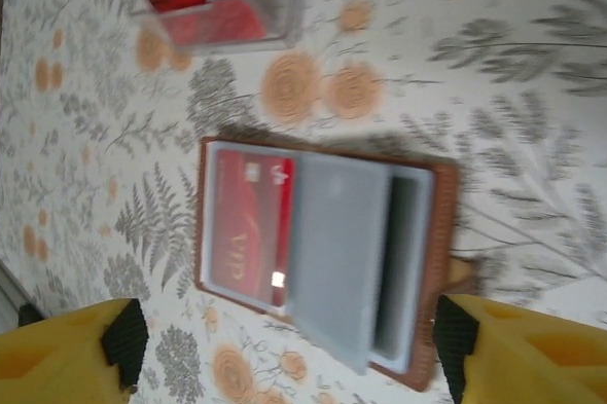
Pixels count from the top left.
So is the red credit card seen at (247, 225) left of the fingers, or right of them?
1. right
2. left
2
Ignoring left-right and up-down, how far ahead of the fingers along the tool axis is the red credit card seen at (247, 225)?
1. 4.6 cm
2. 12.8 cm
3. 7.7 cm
2
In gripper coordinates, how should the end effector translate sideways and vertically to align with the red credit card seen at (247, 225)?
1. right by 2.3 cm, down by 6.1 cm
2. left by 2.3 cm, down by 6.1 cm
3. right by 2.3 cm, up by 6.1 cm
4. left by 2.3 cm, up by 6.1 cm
2
